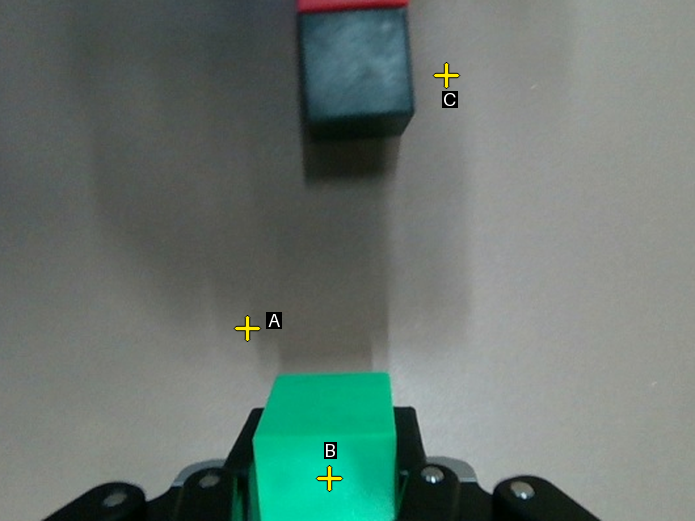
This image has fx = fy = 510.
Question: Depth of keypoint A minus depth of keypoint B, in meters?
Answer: 0.076 m.

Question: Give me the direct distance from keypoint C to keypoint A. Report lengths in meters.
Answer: 0.123 m.

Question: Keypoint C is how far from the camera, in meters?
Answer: 0.191 m.

